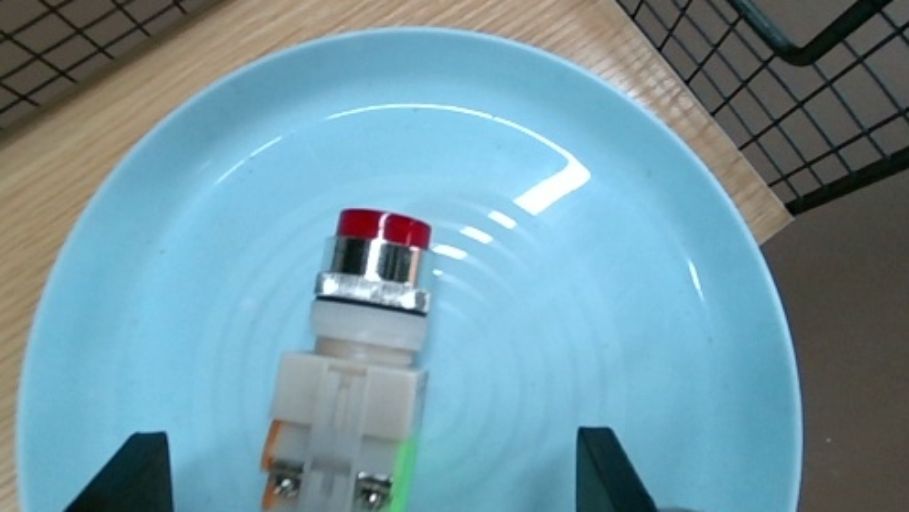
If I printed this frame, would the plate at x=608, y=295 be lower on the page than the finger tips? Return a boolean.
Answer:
False.
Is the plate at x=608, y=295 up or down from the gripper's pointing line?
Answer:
Up.
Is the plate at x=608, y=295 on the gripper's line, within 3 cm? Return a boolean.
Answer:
False
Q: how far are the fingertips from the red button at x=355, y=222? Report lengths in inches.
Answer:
About 2.1 in.
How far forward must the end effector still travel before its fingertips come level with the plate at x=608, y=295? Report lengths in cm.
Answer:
Approx. 2.6 cm.
